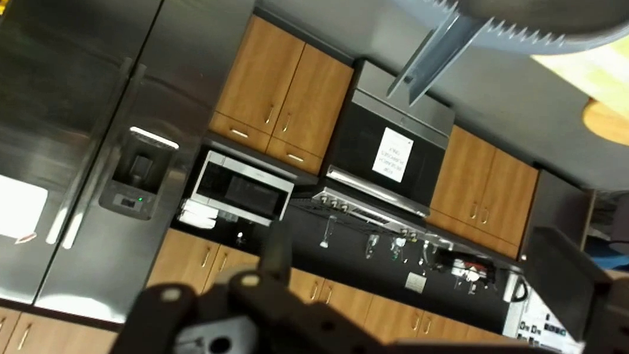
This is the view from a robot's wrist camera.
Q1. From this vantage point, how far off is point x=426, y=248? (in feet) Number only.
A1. 10.1

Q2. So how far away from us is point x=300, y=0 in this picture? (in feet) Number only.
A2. 7.1

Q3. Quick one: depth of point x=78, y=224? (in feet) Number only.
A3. 5.6

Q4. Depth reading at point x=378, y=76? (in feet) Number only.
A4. 8.1

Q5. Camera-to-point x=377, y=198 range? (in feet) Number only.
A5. 7.9

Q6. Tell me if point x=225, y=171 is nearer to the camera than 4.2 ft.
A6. no

